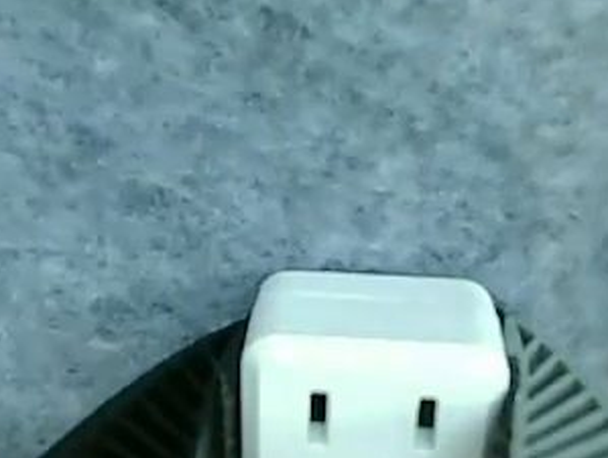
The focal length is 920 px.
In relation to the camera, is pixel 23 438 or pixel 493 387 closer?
pixel 493 387

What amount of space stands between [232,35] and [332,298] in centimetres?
3.3

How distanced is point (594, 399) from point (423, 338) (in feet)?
0.069

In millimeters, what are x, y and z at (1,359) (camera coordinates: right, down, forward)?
(-40, 17, 122)

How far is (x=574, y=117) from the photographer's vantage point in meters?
0.109

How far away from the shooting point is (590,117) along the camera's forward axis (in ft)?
0.357

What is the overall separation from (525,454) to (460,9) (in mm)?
50

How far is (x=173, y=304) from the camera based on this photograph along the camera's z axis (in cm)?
11.9

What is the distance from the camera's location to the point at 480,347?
10.3cm

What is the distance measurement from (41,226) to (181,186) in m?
0.018

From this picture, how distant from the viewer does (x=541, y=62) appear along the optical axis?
0.106 m

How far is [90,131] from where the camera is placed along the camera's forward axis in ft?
0.358

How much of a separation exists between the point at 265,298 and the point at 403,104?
2.9 cm

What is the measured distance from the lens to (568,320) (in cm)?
12.0

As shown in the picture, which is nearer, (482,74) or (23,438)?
(482,74)

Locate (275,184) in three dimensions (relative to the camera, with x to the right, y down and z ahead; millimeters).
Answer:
(-3, -5, 112)

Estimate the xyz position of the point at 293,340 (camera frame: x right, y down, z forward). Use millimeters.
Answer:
(-1, 13, 104)

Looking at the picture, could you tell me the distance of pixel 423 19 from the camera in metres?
0.104

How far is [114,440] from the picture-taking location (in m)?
0.102

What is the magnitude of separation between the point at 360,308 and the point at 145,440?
0.029 metres

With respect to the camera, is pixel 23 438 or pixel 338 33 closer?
pixel 338 33
